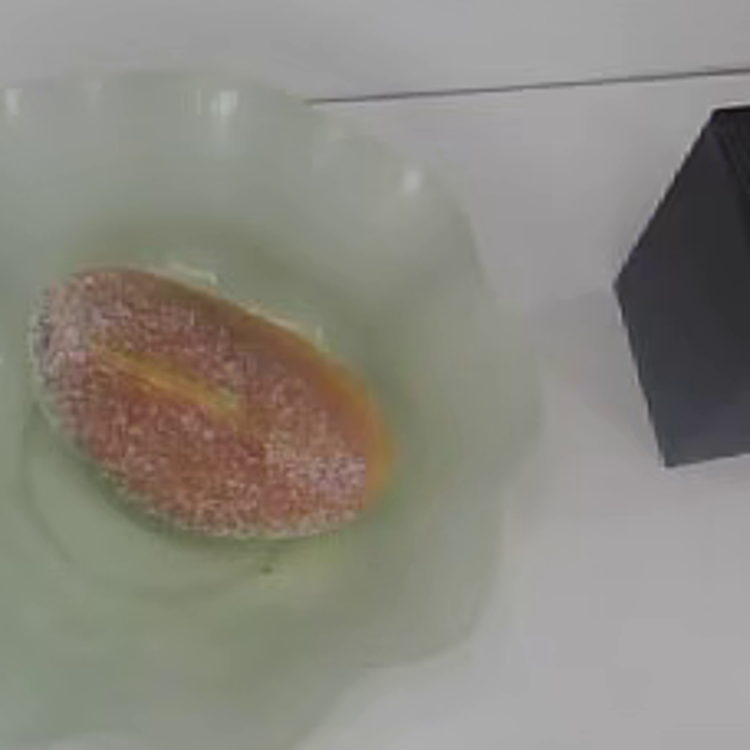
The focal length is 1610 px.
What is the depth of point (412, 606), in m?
0.478
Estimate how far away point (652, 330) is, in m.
0.536
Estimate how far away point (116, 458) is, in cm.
47.0
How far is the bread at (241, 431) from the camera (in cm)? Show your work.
Real size ≈ 11.1 cm
Edges: (35, 338), (380, 494)
Size in the image = √((380 - 35)² + (494 - 338)²) = 379 px
Depth = focal length × real size / size in the image = 1610 × 11.1 / 379 = 47.2 cm
